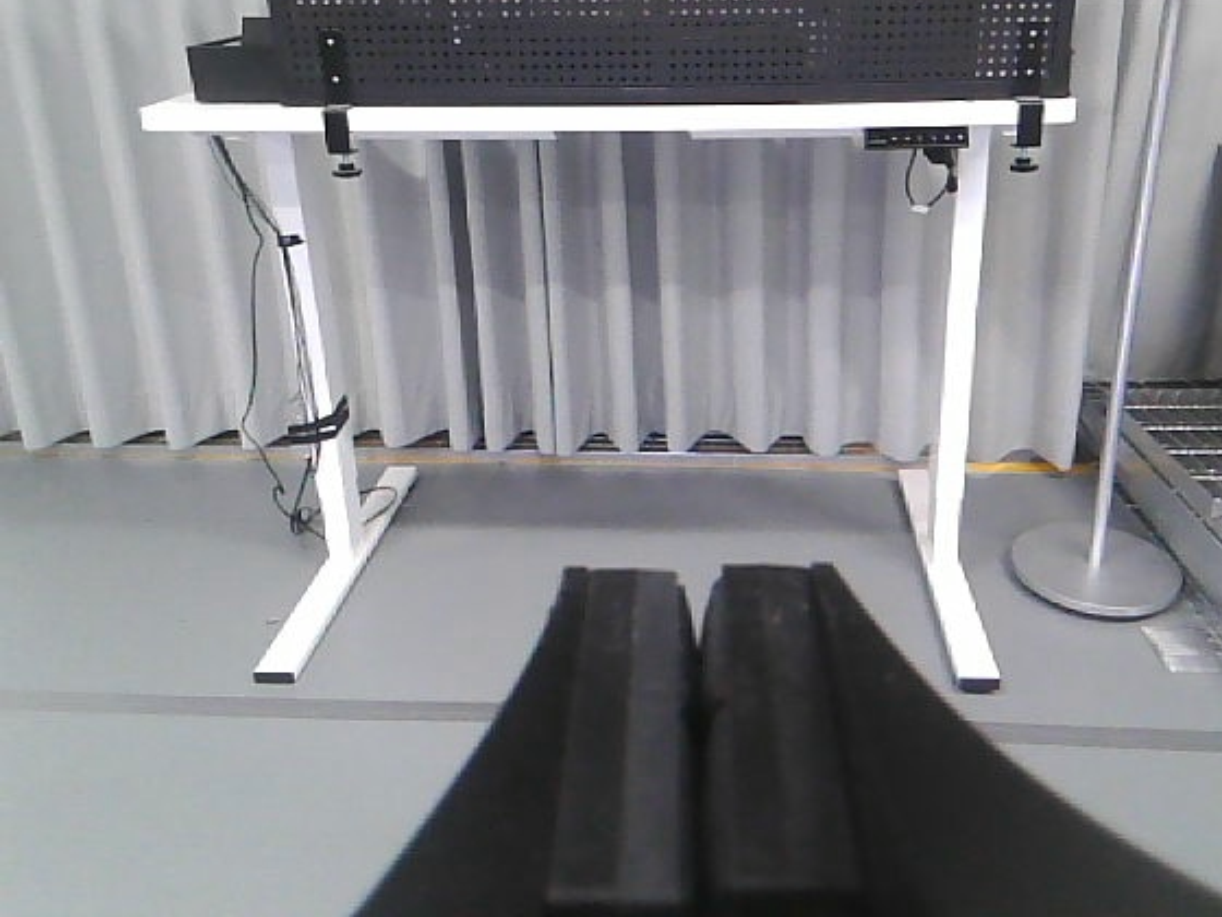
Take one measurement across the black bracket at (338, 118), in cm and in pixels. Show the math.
Actual size ≈ 17.6 cm
Edge pixels: (330, 31), (345, 177)
Size in the image = √((345 − 330)² + (177 − 31)²) = 147 px
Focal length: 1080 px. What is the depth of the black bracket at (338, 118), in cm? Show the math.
Distance from the camera = focal length × actual size / size in the image = 1080 × 17.6 / 147 = 129.3 cm
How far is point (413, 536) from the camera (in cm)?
200.0
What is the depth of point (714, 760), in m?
0.085
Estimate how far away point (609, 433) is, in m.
2.265
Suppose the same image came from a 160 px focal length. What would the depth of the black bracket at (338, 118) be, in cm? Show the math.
Distance from the camera = focal length × actual size / size in the image = 160 × 17.6 / 147 = 19.2 cm
